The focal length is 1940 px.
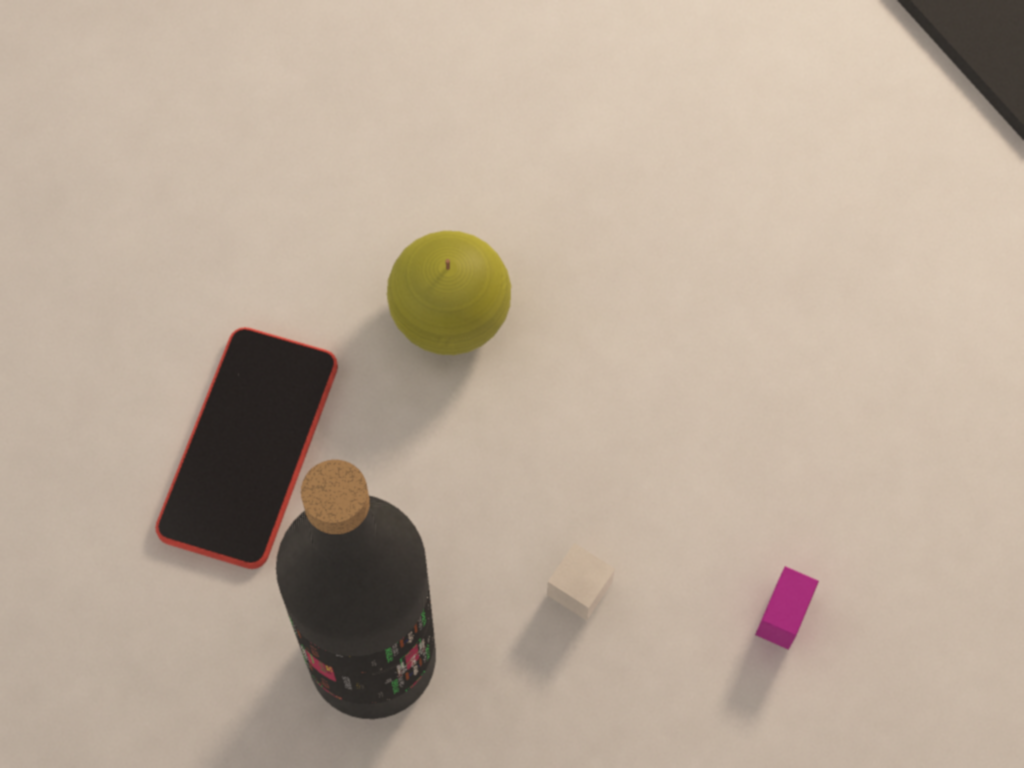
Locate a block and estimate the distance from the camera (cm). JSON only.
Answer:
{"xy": [787, 608], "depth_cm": 113.2}

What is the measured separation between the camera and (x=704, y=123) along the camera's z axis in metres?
1.290

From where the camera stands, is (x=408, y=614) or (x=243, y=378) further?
(x=243, y=378)

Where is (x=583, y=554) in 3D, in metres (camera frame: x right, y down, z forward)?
(0.042, 0.101, 1.147)

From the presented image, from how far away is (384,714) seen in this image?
3.707 ft

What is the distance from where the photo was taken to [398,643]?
1005 millimetres

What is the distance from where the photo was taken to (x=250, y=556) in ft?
3.825

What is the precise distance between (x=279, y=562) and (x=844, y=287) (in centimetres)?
45.3

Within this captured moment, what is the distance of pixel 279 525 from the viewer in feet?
3.863

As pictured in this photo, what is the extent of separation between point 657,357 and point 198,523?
303mm

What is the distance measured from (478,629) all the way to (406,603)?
0.198 metres

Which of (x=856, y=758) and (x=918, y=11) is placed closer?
(x=856, y=758)

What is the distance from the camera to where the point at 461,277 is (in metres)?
1.168

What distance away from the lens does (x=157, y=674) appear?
3.762 ft

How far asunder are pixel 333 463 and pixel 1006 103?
61.6 cm

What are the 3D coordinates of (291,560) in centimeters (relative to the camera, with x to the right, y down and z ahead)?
(-10.9, 8.7, 95.7)

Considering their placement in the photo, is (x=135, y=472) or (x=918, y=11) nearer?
(x=135, y=472)

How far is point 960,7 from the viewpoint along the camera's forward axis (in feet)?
4.304
